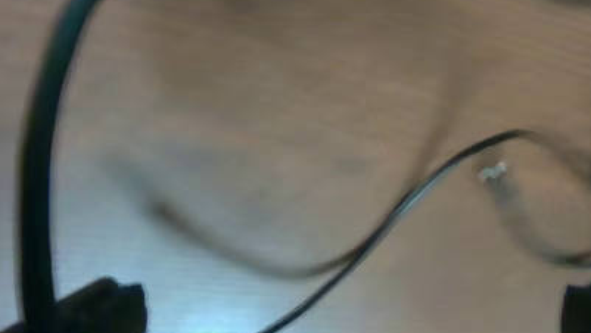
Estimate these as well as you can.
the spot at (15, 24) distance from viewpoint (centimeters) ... 22
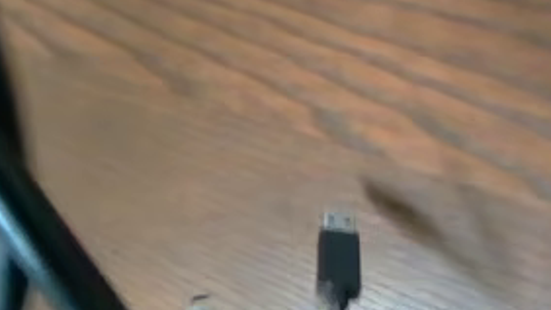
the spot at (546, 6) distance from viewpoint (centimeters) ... 24
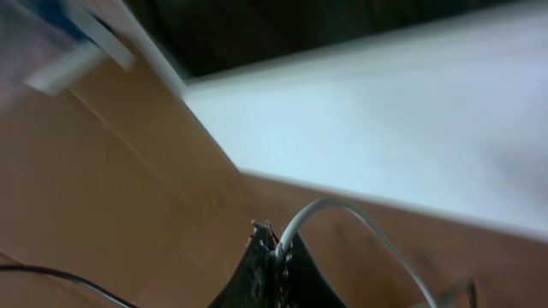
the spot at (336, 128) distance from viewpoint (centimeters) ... 58
